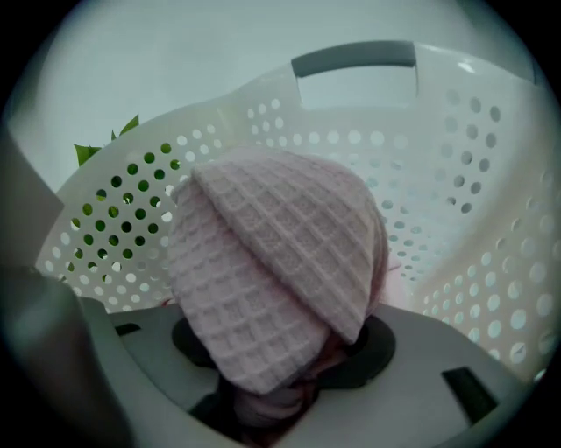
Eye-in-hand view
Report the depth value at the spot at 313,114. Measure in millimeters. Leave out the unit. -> 327
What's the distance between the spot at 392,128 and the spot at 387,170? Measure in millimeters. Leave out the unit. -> 150
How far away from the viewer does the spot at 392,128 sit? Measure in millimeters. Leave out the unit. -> 305
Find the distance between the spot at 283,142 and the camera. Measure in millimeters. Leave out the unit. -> 380
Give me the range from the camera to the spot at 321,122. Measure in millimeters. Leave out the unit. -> 336
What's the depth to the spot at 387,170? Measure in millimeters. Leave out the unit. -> 353
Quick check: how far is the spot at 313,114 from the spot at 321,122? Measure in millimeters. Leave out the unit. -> 34
